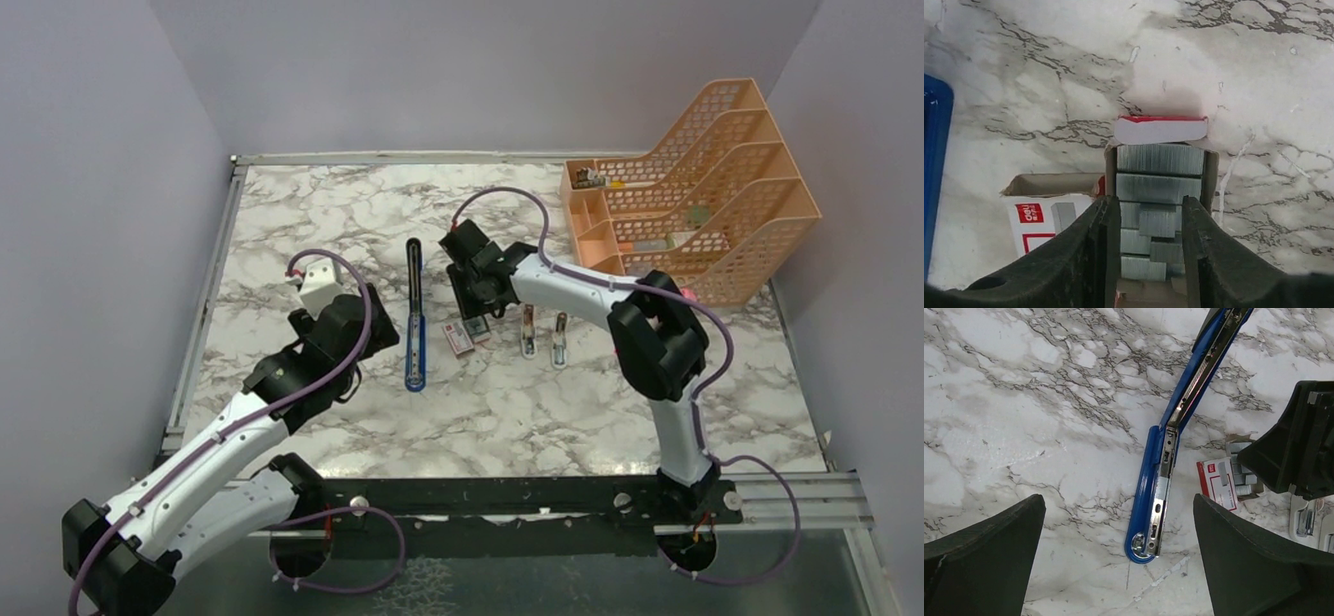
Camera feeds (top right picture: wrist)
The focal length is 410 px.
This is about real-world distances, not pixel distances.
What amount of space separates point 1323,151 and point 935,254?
18.3cm

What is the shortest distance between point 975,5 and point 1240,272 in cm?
13.6

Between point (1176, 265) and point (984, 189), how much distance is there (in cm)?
9.0

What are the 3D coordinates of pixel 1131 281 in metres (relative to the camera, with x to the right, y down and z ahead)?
(0.001, 0.056, 0.180)

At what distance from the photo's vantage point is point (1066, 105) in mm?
164

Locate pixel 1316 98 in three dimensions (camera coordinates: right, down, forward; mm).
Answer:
(72, -21, 149)

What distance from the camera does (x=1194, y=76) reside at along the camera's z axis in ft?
0.500

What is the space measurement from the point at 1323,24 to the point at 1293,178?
61 millimetres

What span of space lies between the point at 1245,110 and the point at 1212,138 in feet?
0.056

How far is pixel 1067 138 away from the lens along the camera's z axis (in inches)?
6.68

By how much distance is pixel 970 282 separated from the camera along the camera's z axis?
0.672 ft

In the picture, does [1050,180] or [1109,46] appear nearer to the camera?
[1109,46]

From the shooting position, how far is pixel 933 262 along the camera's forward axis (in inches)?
8.02

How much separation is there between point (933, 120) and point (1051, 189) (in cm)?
5.3

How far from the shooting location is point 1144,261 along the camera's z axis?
0.176 meters

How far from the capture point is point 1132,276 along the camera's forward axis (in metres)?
0.180

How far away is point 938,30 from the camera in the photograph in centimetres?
16.1

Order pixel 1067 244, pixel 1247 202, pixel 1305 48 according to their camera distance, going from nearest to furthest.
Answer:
pixel 1067 244, pixel 1305 48, pixel 1247 202

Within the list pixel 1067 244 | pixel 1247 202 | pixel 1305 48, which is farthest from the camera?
pixel 1247 202

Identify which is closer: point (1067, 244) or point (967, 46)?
point (1067, 244)

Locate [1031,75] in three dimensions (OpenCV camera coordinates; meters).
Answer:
(-0.038, -0.031, 0.162)

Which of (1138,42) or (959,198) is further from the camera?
(959,198)

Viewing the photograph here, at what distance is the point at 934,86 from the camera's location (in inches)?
6.45
